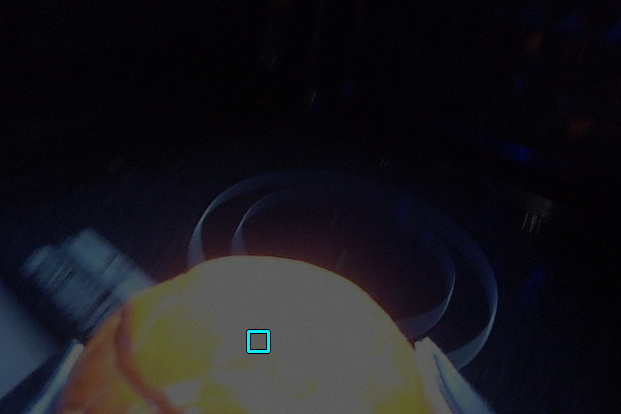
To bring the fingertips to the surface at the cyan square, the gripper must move 0.1 inches to the right, 0.8 inches up and 0.6 inches back.
